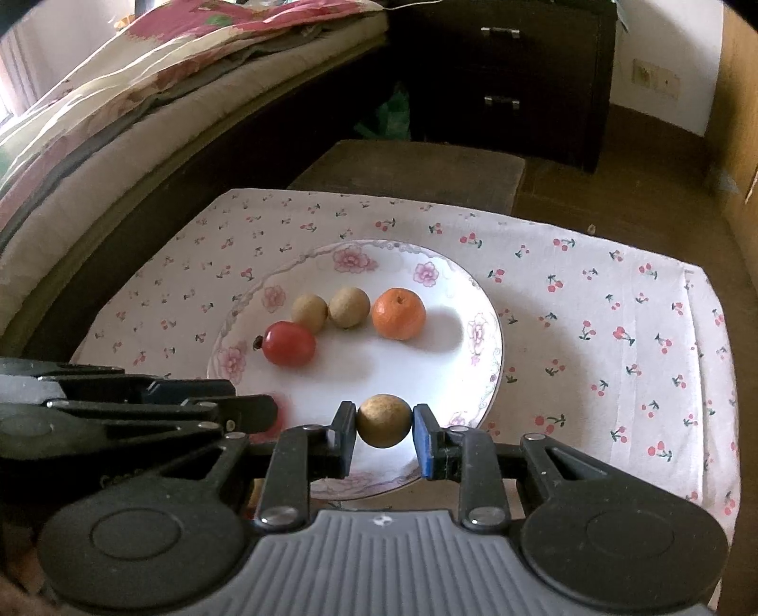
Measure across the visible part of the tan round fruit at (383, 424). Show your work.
Physical size ≈ 2.2 cm
Edge pixels: (383, 394), (383, 448)
Size in pixels = 448 − 394 = 54 px
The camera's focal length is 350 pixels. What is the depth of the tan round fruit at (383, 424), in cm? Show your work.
Distance = focal length × physical size / size in pixels = 350 × 2.2 / 54 = 14.3 cm
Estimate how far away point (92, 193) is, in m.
0.272
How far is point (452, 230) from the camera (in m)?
0.297
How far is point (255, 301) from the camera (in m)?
0.249
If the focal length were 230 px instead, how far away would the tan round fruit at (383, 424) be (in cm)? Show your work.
Distance = focal length × physical size / size in pixels = 230 × 2.2 / 54 = 9.4 cm
